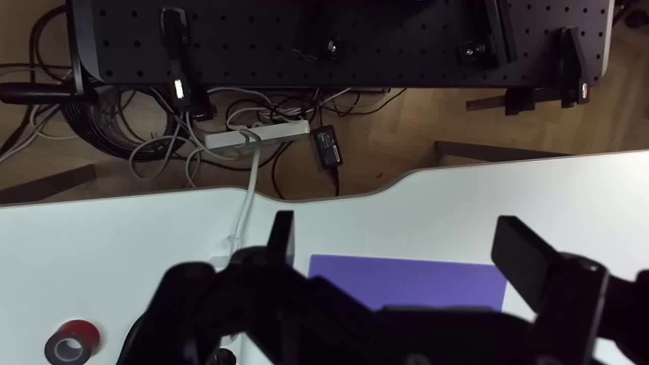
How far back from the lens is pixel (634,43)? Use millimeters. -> The depth is 1433 millimeters.
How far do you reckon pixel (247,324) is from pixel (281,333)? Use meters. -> Estimated: 0.022 meters.
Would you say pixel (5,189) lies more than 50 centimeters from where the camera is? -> Yes
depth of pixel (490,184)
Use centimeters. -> The camera is 56.3 centimeters from pixel (490,184).
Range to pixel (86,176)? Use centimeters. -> I'd say 107.2 centimeters.
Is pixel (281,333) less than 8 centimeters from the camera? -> No
